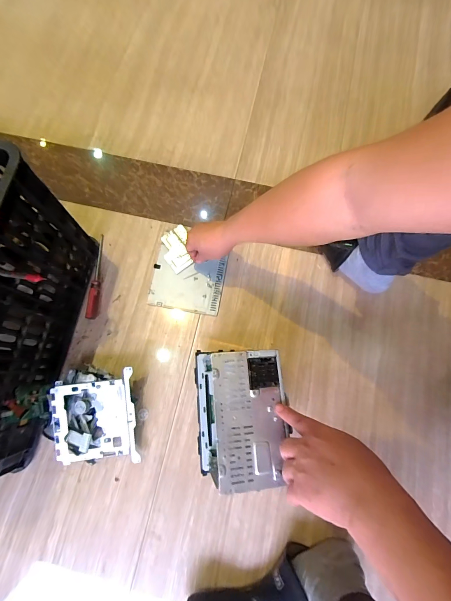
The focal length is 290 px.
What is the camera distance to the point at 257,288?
0.649 m

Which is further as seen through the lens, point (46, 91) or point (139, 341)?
point (46, 91)

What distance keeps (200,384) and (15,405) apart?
312mm

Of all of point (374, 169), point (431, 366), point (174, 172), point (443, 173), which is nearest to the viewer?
point (443, 173)

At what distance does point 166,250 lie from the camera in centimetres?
66.5

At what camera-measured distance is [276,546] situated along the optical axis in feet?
1.729

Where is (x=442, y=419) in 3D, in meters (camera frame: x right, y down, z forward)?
(0.432, 0.236, 0.578)

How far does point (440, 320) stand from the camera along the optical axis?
63.0cm

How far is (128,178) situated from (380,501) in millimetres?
762

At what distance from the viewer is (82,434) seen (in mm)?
530

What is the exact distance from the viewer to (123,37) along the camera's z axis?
0.856 m

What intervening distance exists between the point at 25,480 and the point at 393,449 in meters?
0.715

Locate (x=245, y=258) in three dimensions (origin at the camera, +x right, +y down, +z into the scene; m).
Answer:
(0.044, -0.096, 0.659)

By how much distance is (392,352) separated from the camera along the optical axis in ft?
1.988

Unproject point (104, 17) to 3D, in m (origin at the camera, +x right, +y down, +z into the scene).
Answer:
(-0.358, -0.835, 0.857)

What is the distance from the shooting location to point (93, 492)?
557mm

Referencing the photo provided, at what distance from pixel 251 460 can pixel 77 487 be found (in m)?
0.399

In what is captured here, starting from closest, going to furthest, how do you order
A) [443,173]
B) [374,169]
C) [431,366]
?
[443,173] → [374,169] → [431,366]

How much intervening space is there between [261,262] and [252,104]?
0.449 meters

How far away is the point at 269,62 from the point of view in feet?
2.633

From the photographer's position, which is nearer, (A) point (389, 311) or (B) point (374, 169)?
(B) point (374, 169)

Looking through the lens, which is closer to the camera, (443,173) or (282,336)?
(443,173)

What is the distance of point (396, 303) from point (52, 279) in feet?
2.312
